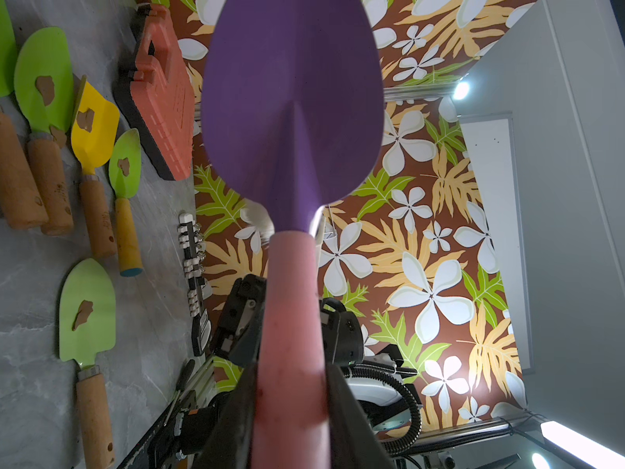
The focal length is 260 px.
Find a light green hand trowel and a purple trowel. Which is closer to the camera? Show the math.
Light green hand trowel: pixel (45, 95), depth ≈ 25.9 cm
Purple trowel: pixel (290, 110), depth ≈ 10.0 cm
Depths: 10.0 < 25.9
Closer to the camera: purple trowel
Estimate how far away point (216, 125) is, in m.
0.100
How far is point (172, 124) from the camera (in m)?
0.469
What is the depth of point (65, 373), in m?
0.253
